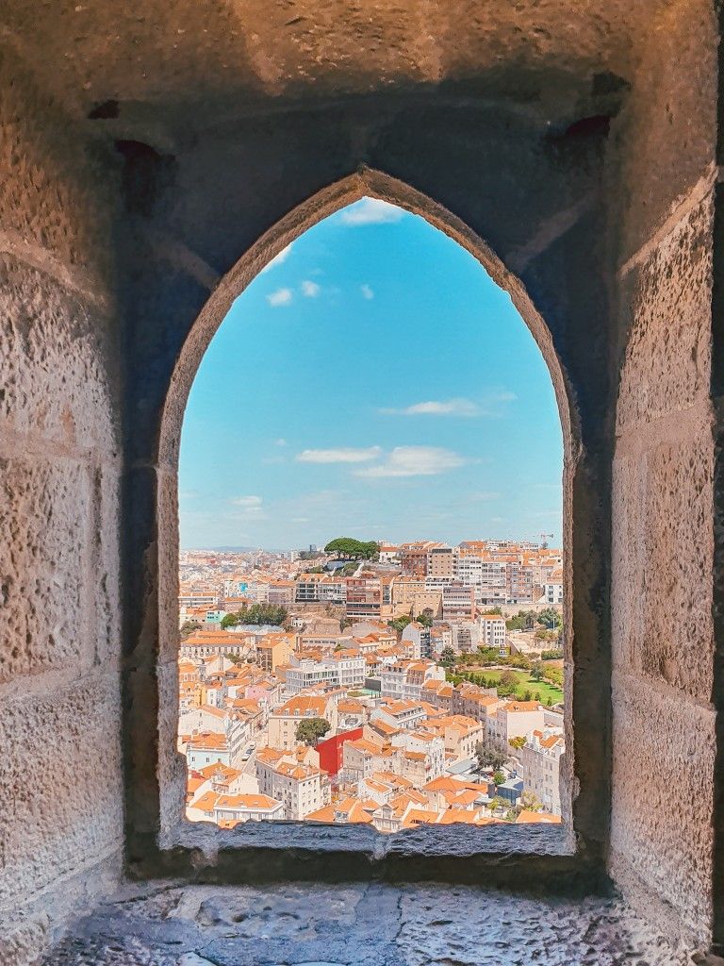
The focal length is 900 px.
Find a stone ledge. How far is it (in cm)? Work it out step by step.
Position in the image: (371, 857)
Edge pixels: (136, 849), (600, 864)
Span in the image = √((600 - 136)² + (864 - 849)²) = 464 px
True span ≈ 80.7 cm
Depth = focal length · true span / span in the image = 900 · 80.7 / 464 = 156.5 cm
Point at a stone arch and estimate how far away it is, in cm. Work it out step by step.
Position in the image: (190, 369)
Edge pixels: (161, 828), (432, 200)
Span in the image = √((432 - 161)² + (828 - 200)²) = 684 px
True span ≈ 122.4 cm
Depth = focal length · true span / span in the image = 900 · 122.4 / 684 = 161.1 cm
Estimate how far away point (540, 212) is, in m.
1.556
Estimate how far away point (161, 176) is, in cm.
161.4
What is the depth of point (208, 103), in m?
1.535
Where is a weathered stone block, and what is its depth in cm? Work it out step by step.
Position in the image: (666, 564)
Edge pixels: (664, 444), (667, 682)
Span in the image = √((667 - 664)² + (682 - 444)²) = 238 px
True span ≈ 34.9 cm
Depth = focal length · true span / span in the image = 900 · 34.9 / 238 = 132.0 cm
